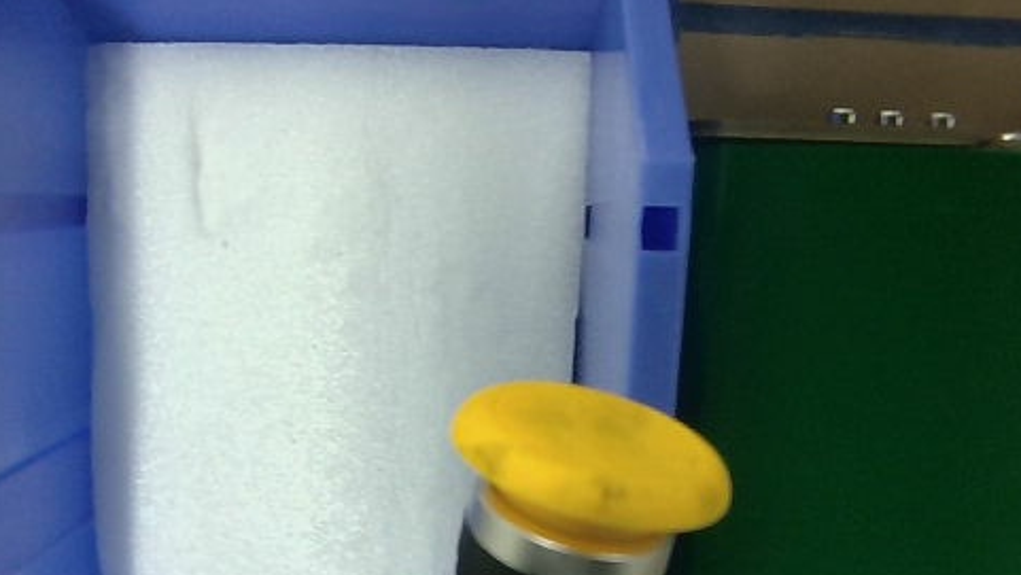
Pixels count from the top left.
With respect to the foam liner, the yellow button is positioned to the right in the frame.
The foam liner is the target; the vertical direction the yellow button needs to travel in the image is up.
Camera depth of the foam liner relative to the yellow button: farther.
